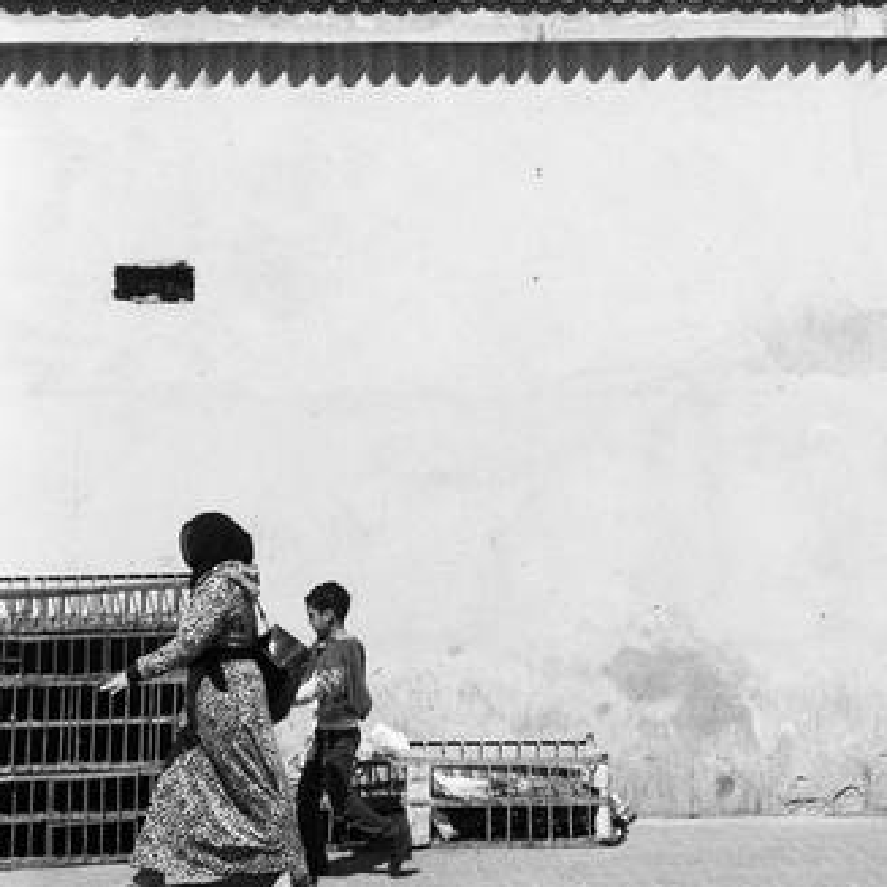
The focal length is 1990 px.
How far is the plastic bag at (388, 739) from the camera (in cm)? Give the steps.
Edges: (359, 747), (410, 747)
True size ≈ 22.5 cm
Size in the image = 410 − 359 = 51 px
Distance = focal length × true size ÷ size in the image = 1990 × 22.5 ÷ 51 = 877.9 cm
